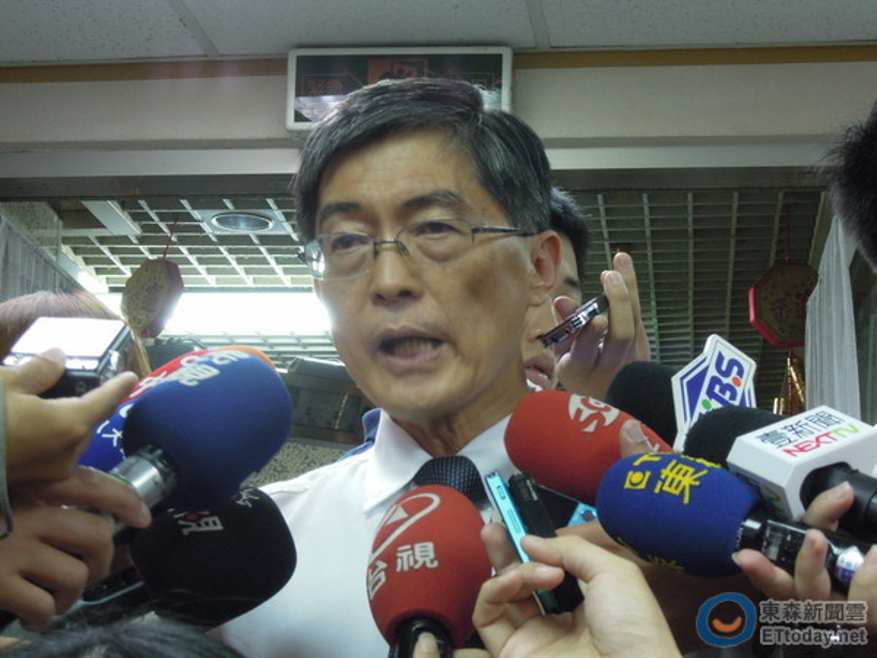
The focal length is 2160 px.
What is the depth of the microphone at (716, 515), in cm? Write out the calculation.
Opposite edges: (599, 485), (856, 570)
Physical size parallel to the image plane ≈ 17.0 cm
Size in pixels = √((856 - 599)² + (570 - 485)²) = 271 px
Depth = focal length · physical size / size in pixels = 2160 · 17.0 / 271 = 135.5 cm
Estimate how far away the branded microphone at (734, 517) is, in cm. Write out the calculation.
Opposite edges: (598, 485), (855, 573)
Physical size parallel to the image plane ≈ 17.0 cm
Size in pixels = √((855 - 598)² + (573 - 485)²) = 272 px
Depth = focal length · physical size / size in pixels = 2160 · 17.0 / 272 = 135.0 cm
